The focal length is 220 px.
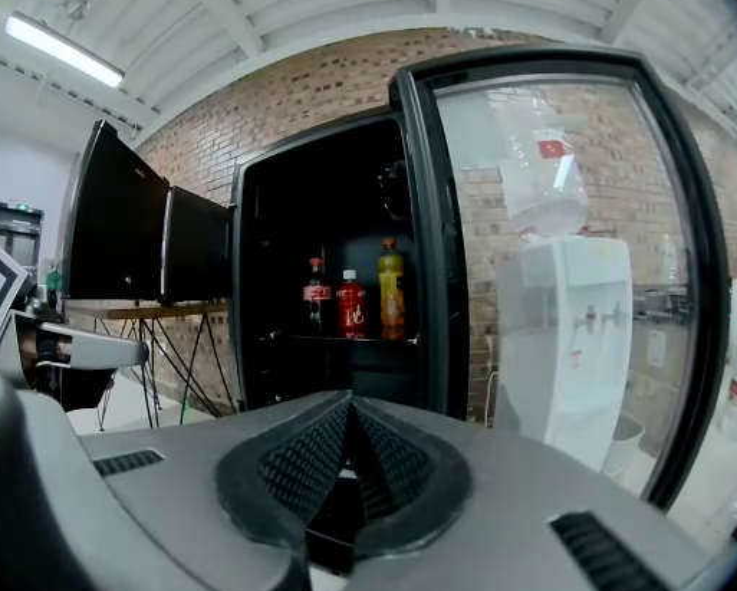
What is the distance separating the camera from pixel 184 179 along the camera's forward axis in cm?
116.2

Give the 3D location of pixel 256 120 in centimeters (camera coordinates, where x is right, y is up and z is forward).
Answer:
(-69.6, 109.8, 102.1)

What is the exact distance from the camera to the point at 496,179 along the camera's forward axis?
0.21 metres

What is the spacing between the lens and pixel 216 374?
1129mm

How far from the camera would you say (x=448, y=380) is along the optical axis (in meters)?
0.20

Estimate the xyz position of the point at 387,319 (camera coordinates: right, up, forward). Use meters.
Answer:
(0.044, -0.058, 0.509)

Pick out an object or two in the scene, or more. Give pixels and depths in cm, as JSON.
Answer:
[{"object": "open fridge", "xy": [247, 279], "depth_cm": 38.6}]

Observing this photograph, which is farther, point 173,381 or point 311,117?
point 173,381

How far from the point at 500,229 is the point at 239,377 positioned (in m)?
0.48

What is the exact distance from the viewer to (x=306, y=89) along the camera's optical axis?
957mm

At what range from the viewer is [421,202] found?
209 millimetres

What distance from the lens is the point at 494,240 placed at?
21.2 cm

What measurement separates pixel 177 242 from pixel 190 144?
122.6cm

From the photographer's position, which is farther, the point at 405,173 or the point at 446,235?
the point at 405,173

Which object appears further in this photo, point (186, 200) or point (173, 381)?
point (173, 381)

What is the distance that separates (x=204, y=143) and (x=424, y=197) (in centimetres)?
182.3

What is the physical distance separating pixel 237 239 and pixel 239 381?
276 mm

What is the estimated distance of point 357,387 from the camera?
24.83 inches
